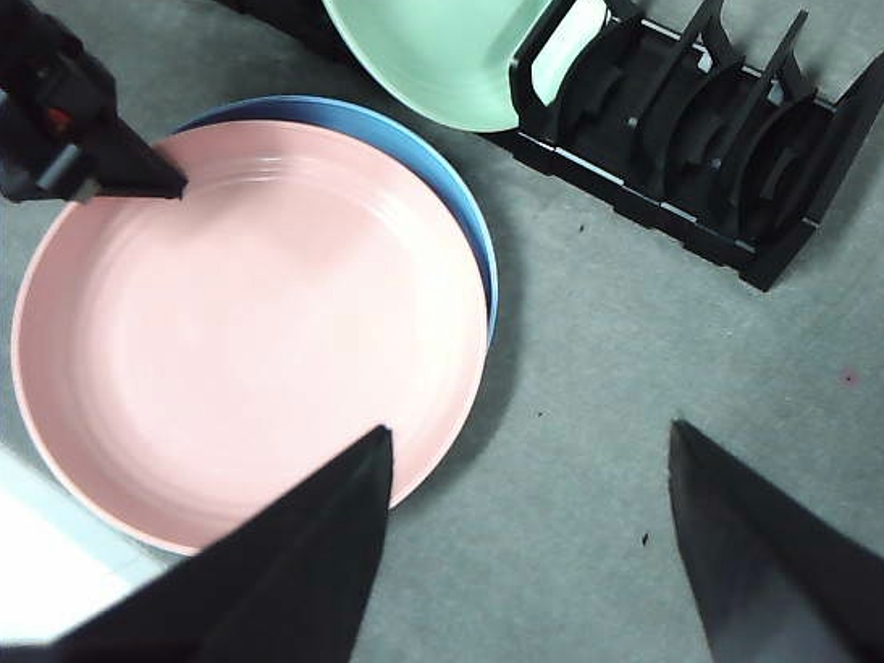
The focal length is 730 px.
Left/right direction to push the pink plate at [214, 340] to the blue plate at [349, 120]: right.
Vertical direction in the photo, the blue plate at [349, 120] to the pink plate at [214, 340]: down.
